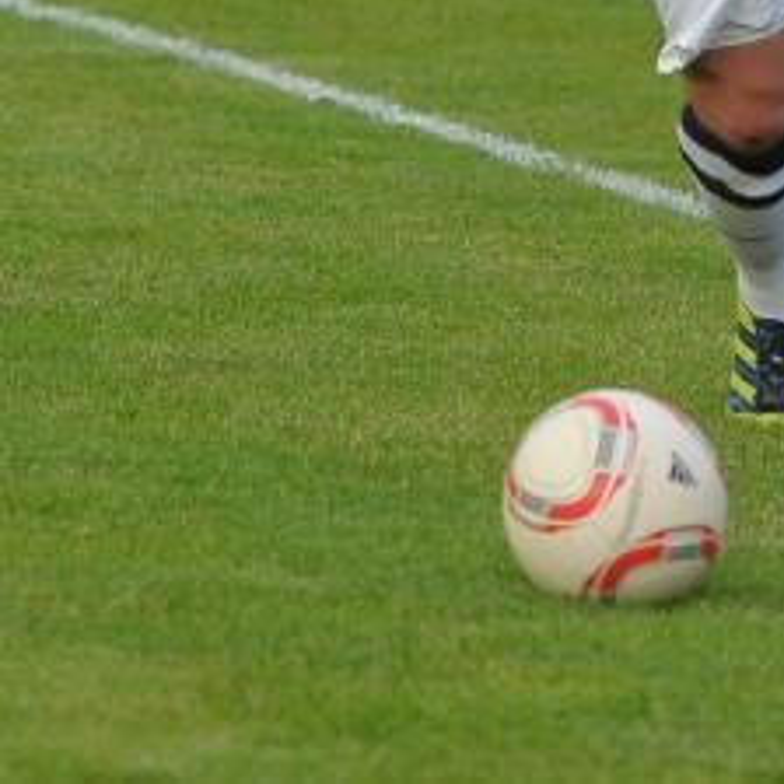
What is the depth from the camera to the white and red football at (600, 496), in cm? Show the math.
Edges: (501, 495), (727, 495)
True span parallel to the image plane ≈ 29.3 cm
Span in pixels = 727 − 501 = 226 px
Focal length ≈ 10490 px
Distance = focal length × true span / span in pixels = 10490 × 29.3 / 226 = 1360.0 cm
